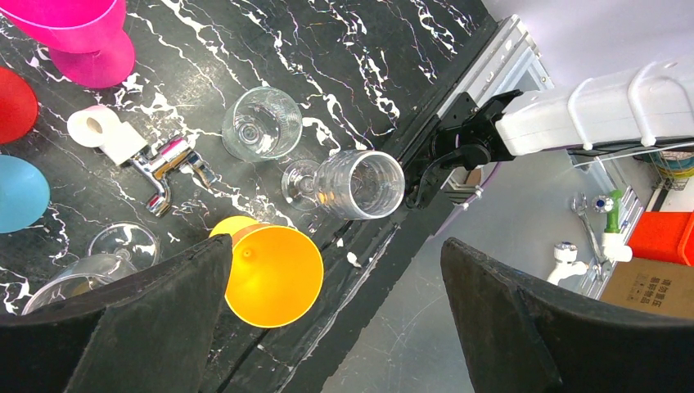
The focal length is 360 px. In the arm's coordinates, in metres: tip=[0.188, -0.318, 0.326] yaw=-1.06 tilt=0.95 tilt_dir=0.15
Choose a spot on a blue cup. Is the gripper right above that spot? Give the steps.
Blue cup: at (24, 191)
Spot straight below the gripper: (222, 212)
Gap right in the image ≈ -0.186 m
Gap up in the image ≈ 0.023 m
Image right, in the arm's axes = (cos(yaw), sin(yaw)) = (cos(-1.06), sin(-1.06)) = (0.489, -0.872)
Image up, in the arm's axes = (-sin(yaw), cos(yaw)) = (0.872, 0.489)
Move = gap right · image right + gap up · image up = -0.186 · (0.489, -0.872) + 0.023 · (0.872, 0.489) = (-0.071, 0.173) m
Goal = tip + move = (0.188, -0.318) + (-0.071, 0.173) = (0.117, -0.145) m
Distance to move = √((-0.071)² + 0.173²) = 0.187 m
Lined up (within 0.02 m)? 0.187 ≥ 0.02, so no
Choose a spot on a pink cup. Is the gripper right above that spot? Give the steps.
Pink cup: at (80, 38)
Spot straight below the gripper: (222, 212)
Gap right in the image ≈ -0.117 m
Gap up in the image ≈ 0.127 m
Image right, in the arm's axes = (cos(yaw), sin(yaw)) = (cos(-1.06), sin(-1.06)) = (0.489, -0.872)
Image up, in the arm's axes = (-sin(yaw), cos(yaw)) = (0.872, 0.489)
Move = gap right · image right + gap up · image up = -0.117 · (0.489, -0.872) + 0.127 · (0.872, 0.489) = (0.054, 0.164) m
Goal = tip + move = (0.188, -0.318) + (0.054, 0.164) = (0.242, -0.154) m
Distance to move = √(0.054² + 0.164²) = 0.173 m
Lined up (within 0.02 m)? 0.173 ≥ 0.02, so no
